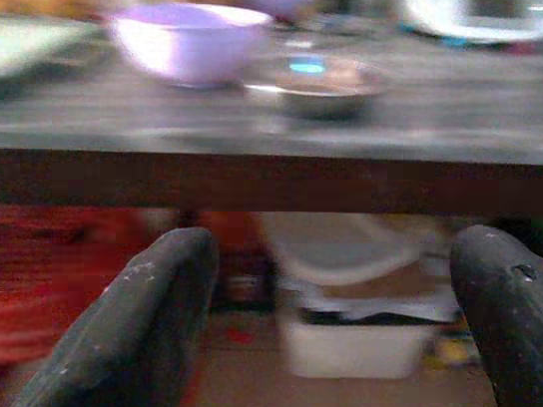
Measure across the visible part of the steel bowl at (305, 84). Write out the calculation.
Actual span ≈ 14.7 cm
Endpoints: (244, 80), (385, 91)
Span in pixels = sqrt((385 - 244)^2 + (91 - 80)^2) = 141 px
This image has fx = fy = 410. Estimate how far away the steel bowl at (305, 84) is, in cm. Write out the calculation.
Depth = focal length * actual span / span in pixels = 410 * 14.7 / 141 = 42.7 cm
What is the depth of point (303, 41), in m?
0.594
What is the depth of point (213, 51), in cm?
36.2
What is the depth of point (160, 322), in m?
0.067
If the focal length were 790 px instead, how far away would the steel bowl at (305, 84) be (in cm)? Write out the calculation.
Depth = focal length * actual span / span in pixels = 790 * 14.7 / 141 = 82.4 cm
